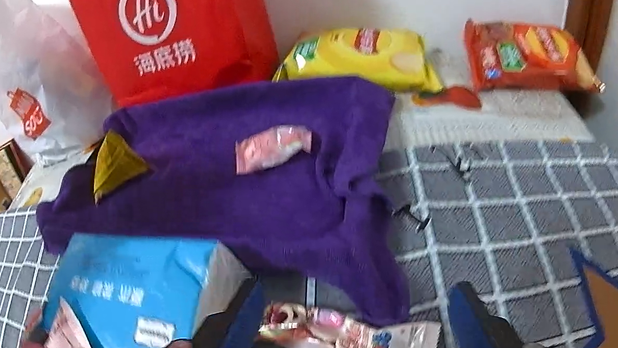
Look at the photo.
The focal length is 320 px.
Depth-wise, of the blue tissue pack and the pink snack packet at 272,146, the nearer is the blue tissue pack.
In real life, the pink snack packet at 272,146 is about 2.8 inches long.
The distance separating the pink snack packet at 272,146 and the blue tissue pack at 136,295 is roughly 6.7 inches.
